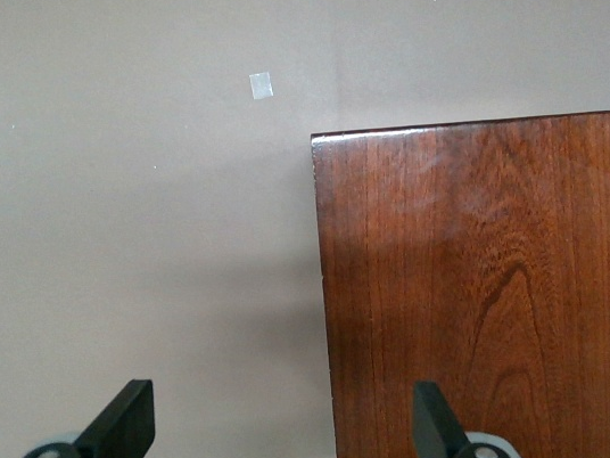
The camera's distance to the spot at pixel (288, 287) comes out to 0.570 m.
Measured point to point, the spot at pixel (354, 139) and the spot at pixel (296, 157) are 0.217 m apart.
Straight-line distance, the spot at pixel (288, 287) to the spot at pixel (446, 57): 0.343 m.
The spot at pixel (520, 74) has a depth from the camera of 0.523 m.
Going straight from the spot at pixel (340, 402) to the spot at pixel (520, 74) covers 0.432 m.
When the spot at pixel (296, 157) and the spot at pixel (354, 139) are compared by distance to the camera, the closer is the spot at pixel (354, 139).
